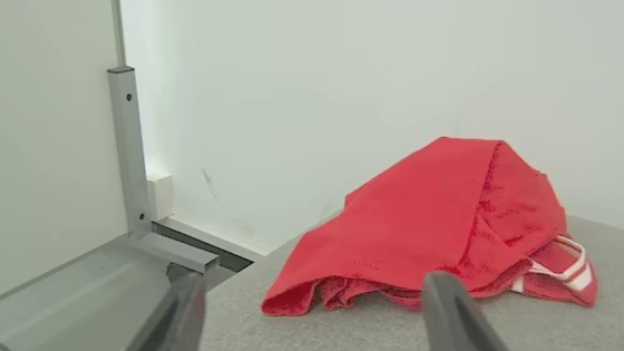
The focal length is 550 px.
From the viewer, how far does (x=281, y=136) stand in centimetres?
89.9

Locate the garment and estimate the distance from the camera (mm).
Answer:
(432, 222), 392 mm

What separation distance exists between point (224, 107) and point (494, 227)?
0.640 m

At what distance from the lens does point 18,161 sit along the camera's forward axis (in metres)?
0.807

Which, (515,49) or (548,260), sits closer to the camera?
(548,260)

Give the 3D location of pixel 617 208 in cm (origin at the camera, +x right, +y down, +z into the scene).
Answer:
(37.3, 4.0, 65.1)

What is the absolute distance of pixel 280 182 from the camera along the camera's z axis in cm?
92.1

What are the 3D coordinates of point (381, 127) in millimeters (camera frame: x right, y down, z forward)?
(101, -67, 800)

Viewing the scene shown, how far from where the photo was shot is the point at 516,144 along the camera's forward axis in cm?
70.3

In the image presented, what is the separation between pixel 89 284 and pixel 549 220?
86.8 cm

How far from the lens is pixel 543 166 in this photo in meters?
0.690

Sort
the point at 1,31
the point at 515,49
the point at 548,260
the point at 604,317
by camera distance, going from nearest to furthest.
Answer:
1. the point at 604,317
2. the point at 548,260
3. the point at 515,49
4. the point at 1,31

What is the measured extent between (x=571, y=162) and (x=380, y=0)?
326 millimetres

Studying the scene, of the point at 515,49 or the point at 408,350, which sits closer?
the point at 408,350

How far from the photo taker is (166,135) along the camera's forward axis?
104.1 cm

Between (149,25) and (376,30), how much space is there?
43.2cm

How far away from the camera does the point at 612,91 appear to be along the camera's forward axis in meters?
0.635

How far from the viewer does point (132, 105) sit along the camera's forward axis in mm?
957
